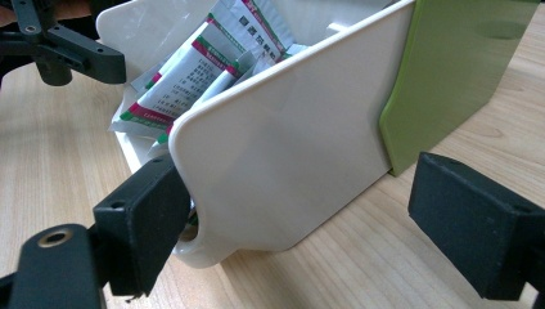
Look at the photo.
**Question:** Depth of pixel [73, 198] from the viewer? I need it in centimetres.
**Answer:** 21.7 cm

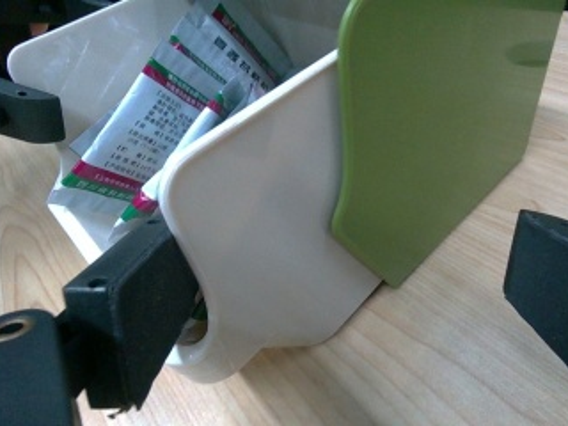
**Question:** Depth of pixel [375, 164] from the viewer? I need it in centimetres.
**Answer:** 11.6 cm

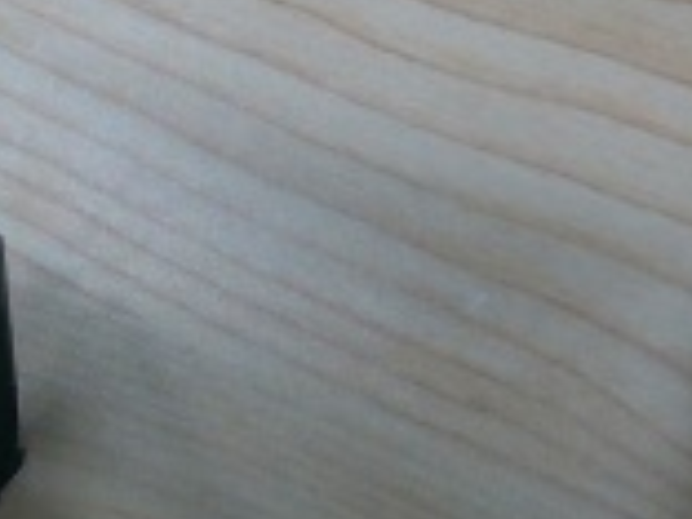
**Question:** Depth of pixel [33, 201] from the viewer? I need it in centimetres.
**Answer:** 11.3 cm

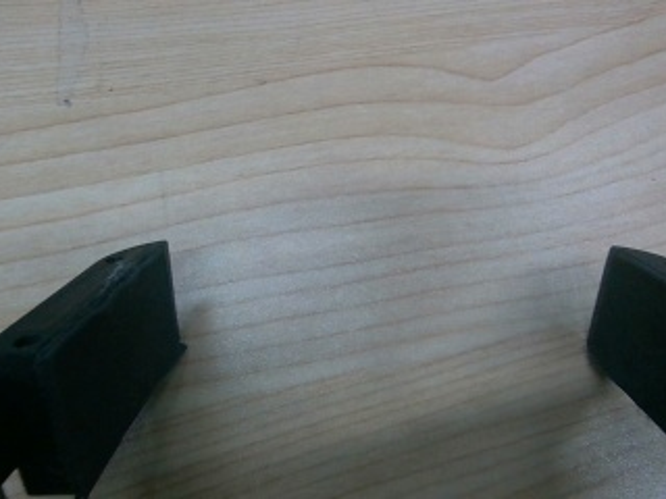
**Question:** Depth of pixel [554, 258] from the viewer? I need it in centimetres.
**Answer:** 10.6 cm

